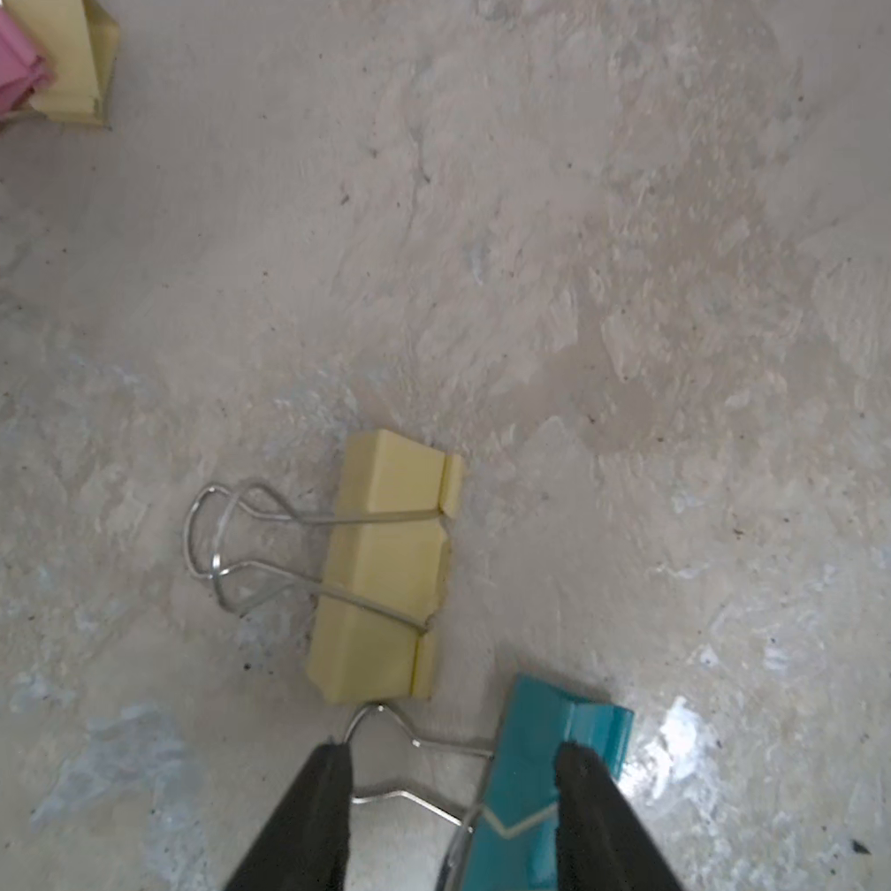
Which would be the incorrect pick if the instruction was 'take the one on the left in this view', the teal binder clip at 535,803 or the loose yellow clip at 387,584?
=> the teal binder clip
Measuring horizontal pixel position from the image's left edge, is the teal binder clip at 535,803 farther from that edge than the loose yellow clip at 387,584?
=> yes
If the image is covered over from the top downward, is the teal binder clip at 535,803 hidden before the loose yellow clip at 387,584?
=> no
